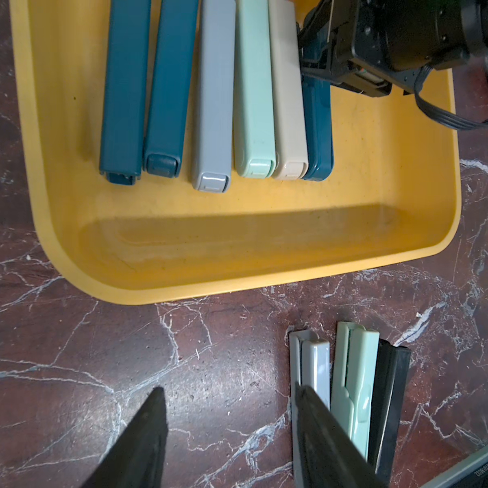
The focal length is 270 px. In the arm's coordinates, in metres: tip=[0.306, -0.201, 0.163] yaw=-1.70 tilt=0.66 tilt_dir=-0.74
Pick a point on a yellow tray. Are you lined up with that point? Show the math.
Yellow tray: at (152, 241)
Going straight down, the gripper lands at: (160, 317)
Gap right in the picture ≈ -0.009 m
Gap up in the picture ≈ 0.058 m
Picture right, in the arm's axes = (cos(yaw), sin(yaw)) = (cos(-1.70), sin(-1.70)) = (-0.129, -0.992)
Picture up, in the arm's axes = (-sin(yaw), cos(yaw)) = (0.992, -0.129)
Move = gap right × picture right + gap up × picture up = -0.009 × (-0.129, -0.992) + 0.058 × (0.992, -0.129) = (0.059, 0.001) m
Goal = tip + move = (0.306, -0.201) + (0.059, 0.001) = (0.365, -0.200) m
Distance to move = √(0.059² + 0.001²) = 0.059 m
Lined up (within 0.02 m)? 0.059 ≥ 0.02, so no
